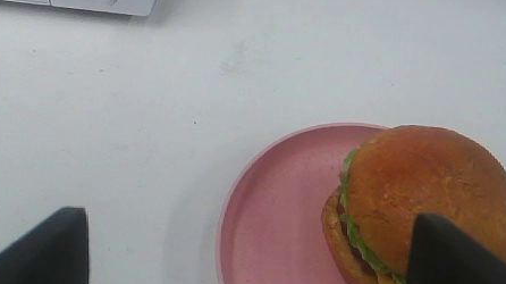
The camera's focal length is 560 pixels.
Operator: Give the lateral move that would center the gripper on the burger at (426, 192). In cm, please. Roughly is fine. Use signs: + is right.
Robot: 10
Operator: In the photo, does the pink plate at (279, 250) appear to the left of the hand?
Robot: no
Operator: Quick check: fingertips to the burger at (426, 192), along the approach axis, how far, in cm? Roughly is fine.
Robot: 17
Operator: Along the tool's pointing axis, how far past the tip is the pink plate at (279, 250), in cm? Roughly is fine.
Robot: 22
